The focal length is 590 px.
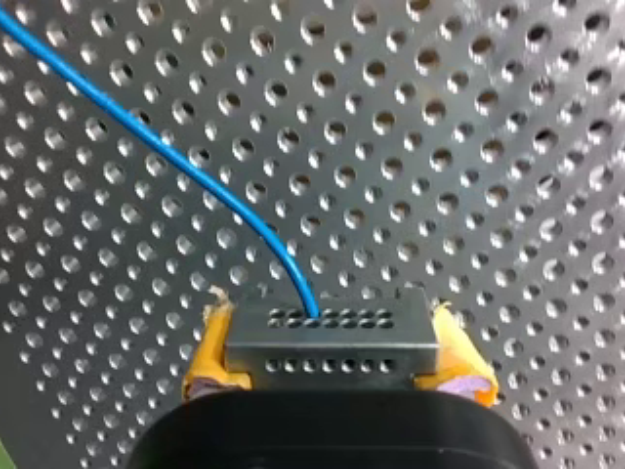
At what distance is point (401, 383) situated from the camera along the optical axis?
114 millimetres

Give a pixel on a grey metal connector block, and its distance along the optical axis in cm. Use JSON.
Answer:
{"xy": [331, 339], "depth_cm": 11.0}

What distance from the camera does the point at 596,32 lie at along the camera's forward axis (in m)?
0.214

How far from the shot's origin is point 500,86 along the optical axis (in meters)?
0.226

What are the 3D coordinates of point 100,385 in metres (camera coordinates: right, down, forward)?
(-0.116, 0.083, 0.323)

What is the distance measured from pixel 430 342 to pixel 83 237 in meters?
0.219

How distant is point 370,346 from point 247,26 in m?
0.161

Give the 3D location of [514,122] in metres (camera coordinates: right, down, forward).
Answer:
(0.080, -0.045, 0.234)

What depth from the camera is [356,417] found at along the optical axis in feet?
0.268

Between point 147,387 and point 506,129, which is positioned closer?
point 506,129

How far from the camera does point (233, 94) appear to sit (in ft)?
0.810

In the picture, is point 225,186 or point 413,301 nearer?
point 413,301

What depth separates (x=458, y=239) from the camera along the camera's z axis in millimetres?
259

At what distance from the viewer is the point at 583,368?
0.910ft

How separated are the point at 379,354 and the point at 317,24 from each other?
155mm

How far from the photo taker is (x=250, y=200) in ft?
0.859

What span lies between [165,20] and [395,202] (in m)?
0.118

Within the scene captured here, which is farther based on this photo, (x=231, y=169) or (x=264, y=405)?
(x=231, y=169)

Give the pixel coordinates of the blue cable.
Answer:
(168, 151)
